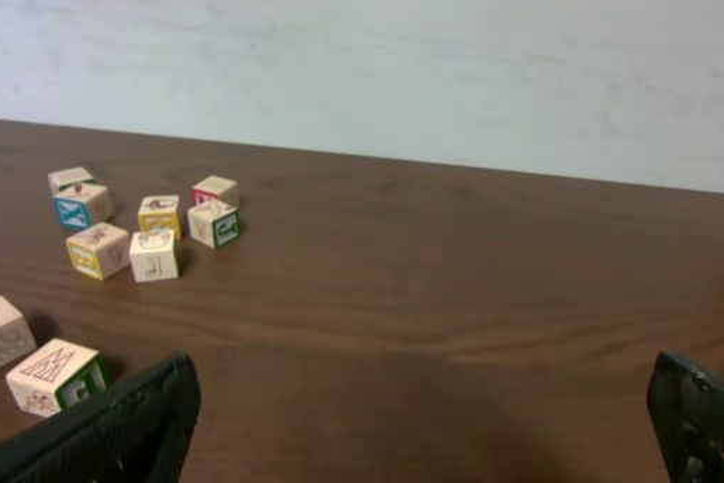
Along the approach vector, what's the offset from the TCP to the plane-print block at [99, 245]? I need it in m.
About 0.23 metres.
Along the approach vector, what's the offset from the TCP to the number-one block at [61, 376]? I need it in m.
About 0.11 metres.
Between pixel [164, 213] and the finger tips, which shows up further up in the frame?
Pixel [164, 213].
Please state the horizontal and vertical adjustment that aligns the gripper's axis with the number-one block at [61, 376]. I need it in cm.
19 centimetres left, 10 centimetres down.
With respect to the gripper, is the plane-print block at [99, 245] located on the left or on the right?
Left.
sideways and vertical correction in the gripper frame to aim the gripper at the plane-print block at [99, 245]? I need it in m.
0.24 metres left, 0.08 metres down.
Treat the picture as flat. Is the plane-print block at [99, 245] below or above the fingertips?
Above.
